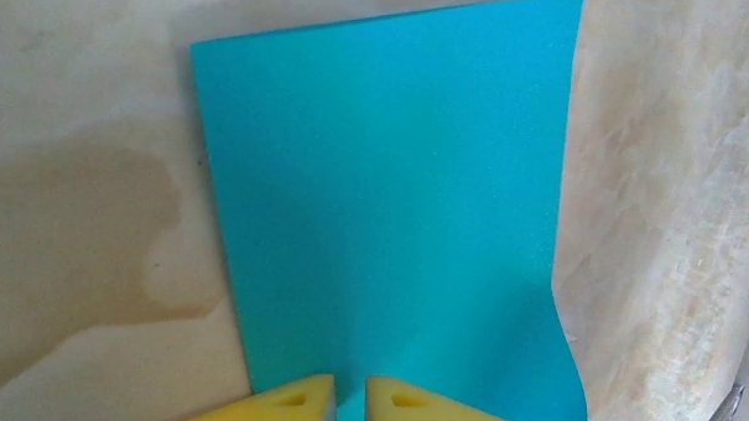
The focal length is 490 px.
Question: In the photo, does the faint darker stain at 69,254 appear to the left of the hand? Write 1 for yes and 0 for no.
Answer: 1

